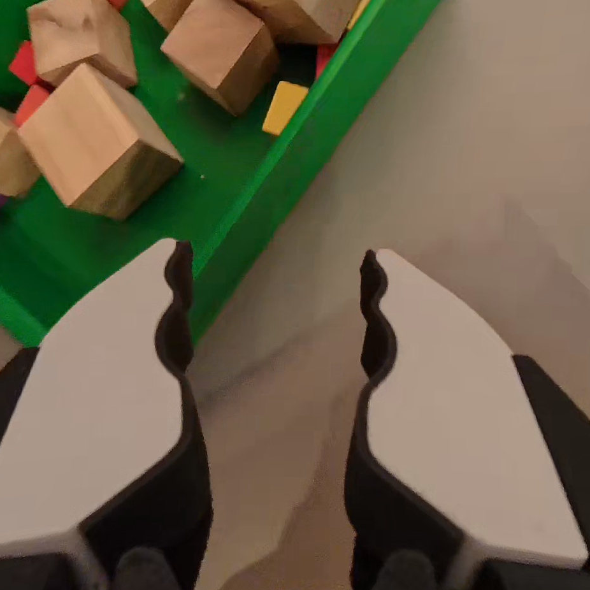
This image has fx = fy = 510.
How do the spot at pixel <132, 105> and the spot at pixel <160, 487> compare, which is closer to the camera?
The spot at pixel <160, 487>, by the look of it.
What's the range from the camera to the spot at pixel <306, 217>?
Close to 278 mm.
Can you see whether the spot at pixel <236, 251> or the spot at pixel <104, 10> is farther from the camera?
The spot at pixel <104, 10> sits farther back.
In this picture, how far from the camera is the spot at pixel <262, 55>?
The camera is 259 mm from the spot at pixel <262, 55>.
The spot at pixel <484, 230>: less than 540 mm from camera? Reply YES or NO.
YES
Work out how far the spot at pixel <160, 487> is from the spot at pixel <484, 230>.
Roughly 229 mm in a straight line.
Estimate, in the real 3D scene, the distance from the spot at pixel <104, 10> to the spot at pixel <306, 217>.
That's roughly 157 mm.
